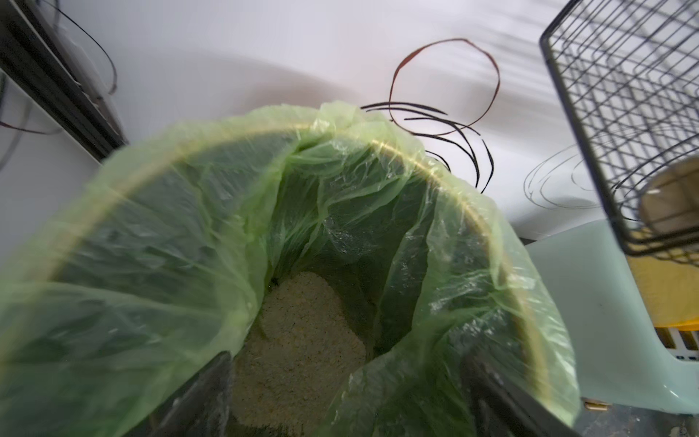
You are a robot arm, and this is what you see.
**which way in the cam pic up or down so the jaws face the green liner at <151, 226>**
Up

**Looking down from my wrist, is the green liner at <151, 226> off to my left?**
Yes

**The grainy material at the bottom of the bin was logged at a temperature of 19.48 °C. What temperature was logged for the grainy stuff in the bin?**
The grainy material was logged at 19.48 °C.

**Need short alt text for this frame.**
Looking down into a bag-lined bin

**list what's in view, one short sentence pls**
There's a bin with a bag over its rim and grainy material inside, a black wire basket, some loose dark strands or wires, and a pale plastic container.

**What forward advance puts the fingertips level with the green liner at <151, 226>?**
3.4 cm

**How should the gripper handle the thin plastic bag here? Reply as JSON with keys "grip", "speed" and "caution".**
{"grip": "light pinch on a gathered fold near the rim", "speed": "slow", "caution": "thin plastic can tear or snag, and the contents could spill"}

